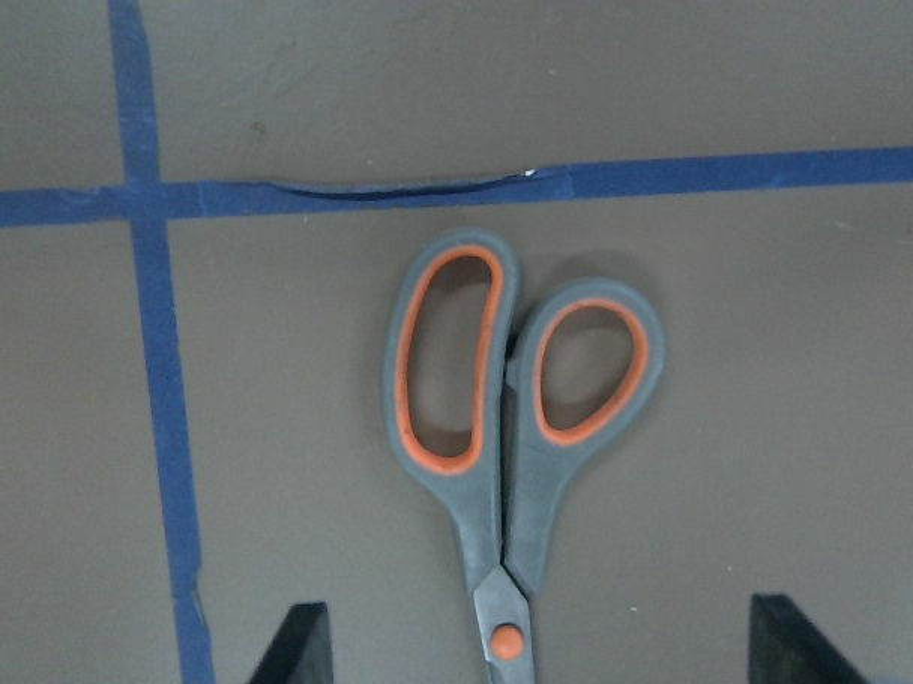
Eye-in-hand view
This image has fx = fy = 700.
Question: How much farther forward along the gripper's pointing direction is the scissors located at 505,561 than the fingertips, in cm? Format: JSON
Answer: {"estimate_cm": 4.4}

